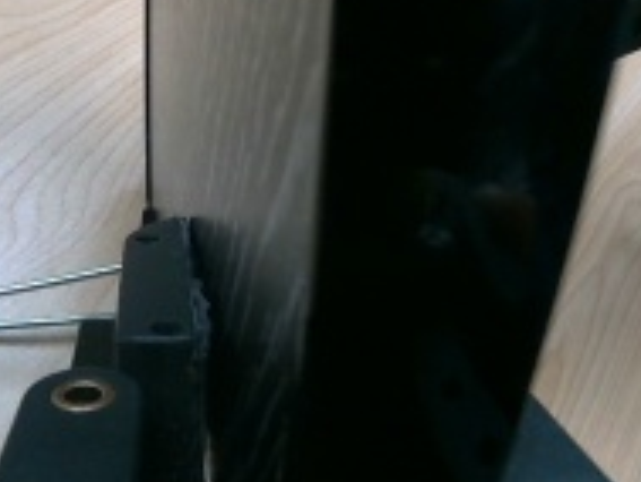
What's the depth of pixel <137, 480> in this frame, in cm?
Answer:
6.3
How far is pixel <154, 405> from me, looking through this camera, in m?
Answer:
0.083
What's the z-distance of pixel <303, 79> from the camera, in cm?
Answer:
5.6
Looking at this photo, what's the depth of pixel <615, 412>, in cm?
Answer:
25.7
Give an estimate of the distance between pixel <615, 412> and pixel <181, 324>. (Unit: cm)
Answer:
20.9
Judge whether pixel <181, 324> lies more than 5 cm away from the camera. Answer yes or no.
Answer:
yes
